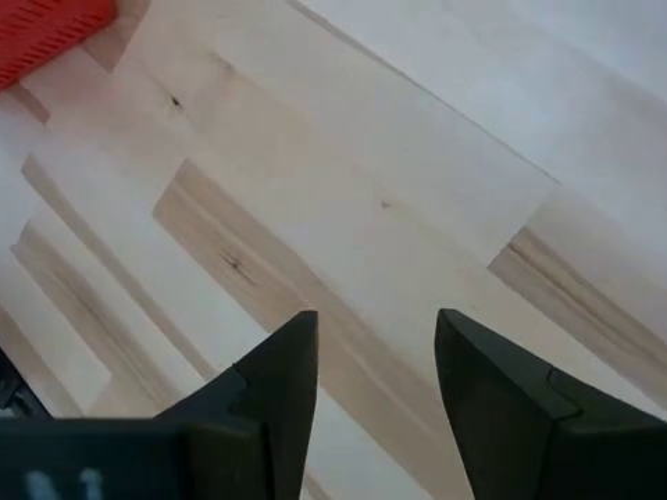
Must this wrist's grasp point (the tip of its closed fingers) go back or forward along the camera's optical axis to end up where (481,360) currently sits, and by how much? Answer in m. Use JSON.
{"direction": "back", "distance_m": 0.032}

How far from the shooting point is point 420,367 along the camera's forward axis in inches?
7.59

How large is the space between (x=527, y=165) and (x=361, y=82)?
3.18 inches

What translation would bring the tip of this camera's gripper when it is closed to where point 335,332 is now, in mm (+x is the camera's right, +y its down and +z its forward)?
(-10, 19, 98)

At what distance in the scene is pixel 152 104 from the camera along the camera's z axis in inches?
9.67

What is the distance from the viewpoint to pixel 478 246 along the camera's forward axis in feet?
0.606

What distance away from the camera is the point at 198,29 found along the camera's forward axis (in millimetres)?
236

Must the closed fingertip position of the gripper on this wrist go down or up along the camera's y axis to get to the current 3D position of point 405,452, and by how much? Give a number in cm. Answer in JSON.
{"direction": "down", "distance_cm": 6.9}

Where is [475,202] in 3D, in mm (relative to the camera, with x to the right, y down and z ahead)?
(59, -20, 185)

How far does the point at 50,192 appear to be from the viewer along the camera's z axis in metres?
0.273

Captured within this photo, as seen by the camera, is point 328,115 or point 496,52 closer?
point 496,52

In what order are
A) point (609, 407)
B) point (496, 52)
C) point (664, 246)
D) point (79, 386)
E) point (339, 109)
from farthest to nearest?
point (79, 386) > point (339, 109) > point (496, 52) > point (664, 246) > point (609, 407)

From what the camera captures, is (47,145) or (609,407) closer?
(609,407)

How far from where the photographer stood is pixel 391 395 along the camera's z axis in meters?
0.197

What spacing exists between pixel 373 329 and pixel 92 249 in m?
0.173

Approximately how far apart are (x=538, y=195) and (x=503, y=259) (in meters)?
0.028

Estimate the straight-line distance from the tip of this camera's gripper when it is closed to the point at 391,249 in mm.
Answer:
92

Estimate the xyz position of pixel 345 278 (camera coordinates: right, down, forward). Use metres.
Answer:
(0.005, 0.013, 0.205)

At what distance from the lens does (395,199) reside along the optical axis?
197mm

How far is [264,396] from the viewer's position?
2.52 inches

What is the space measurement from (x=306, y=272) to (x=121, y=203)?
120 millimetres

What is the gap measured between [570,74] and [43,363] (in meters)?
0.319

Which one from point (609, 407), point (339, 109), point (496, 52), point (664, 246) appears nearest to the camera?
point (609, 407)

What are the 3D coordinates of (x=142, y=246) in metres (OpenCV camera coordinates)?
(-0.105, -0.002, 0.247)

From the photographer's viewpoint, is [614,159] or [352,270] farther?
[352,270]

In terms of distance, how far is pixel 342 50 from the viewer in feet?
0.678
